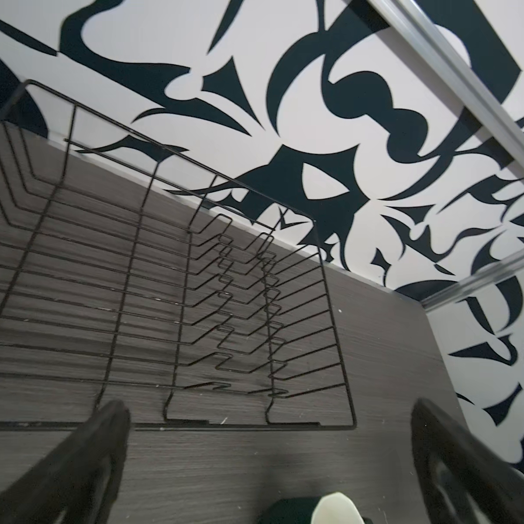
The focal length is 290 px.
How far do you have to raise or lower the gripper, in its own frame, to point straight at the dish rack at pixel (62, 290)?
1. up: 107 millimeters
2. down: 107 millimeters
2. down: 107 millimeters
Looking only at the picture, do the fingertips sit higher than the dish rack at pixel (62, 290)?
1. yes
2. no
2. no
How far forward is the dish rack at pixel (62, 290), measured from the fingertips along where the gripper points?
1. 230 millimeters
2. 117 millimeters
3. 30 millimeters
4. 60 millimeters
1. 230 millimeters
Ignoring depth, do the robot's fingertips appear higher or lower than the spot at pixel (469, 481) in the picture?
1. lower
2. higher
2. higher
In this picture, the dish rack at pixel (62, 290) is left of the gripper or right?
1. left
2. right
1. left
